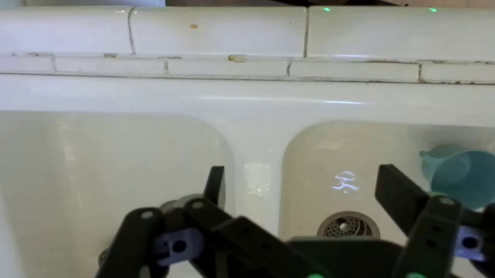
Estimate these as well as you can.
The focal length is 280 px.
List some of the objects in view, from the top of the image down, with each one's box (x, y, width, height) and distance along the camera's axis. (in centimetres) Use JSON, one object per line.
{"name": "white double sink", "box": [0, 75, 495, 203], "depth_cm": 51.6}
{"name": "teal plastic cup", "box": [419, 144, 76, 66], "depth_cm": 47.0}
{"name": "metal sink drain strainer", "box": [317, 211, 63, 27], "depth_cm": 55.9}

